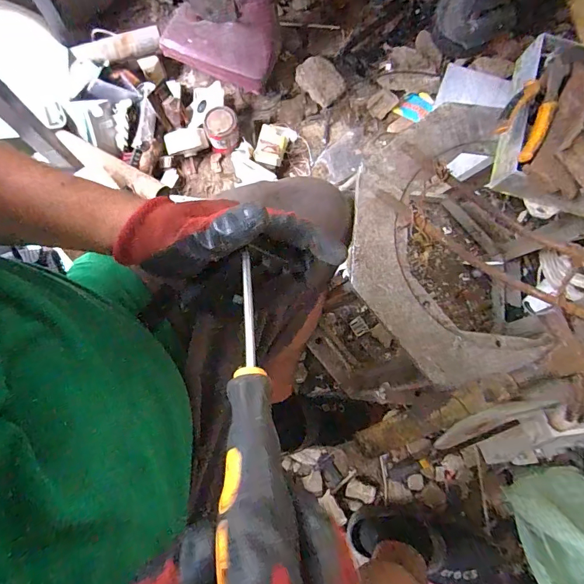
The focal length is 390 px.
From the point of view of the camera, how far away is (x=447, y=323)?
0.512m

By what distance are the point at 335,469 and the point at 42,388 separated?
703 millimetres

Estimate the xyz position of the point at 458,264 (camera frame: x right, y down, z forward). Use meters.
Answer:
(0.377, -0.064, 0.901)

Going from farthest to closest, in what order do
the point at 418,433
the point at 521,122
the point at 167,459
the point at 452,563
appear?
the point at 452,563
the point at 521,122
the point at 418,433
the point at 167,459

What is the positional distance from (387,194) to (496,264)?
1.608 feet

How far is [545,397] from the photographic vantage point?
1.892ft

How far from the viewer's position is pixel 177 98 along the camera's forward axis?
828 mm

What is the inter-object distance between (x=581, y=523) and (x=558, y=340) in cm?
44.0

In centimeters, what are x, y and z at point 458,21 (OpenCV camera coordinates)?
(37.5, -61.3, 86.9)

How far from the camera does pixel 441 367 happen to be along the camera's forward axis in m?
0.497

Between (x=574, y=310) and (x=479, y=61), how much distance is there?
0.741 meters

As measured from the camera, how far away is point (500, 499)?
2.637 ft

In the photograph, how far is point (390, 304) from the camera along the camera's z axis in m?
0.506

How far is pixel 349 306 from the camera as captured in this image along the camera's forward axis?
2.852ft

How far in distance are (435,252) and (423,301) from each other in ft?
1.404

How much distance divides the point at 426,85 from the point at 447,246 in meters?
0.399

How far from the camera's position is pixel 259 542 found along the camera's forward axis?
5.25 inches

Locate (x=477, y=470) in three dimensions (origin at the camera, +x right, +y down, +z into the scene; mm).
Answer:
(375, 360, 825)

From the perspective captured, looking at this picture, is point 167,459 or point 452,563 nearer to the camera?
point 167,459

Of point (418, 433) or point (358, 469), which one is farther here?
point (358, 469)

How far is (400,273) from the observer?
0.515 m

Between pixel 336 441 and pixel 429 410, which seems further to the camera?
pixel 336 441

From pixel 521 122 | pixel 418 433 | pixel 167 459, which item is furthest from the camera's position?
pixel 521 122
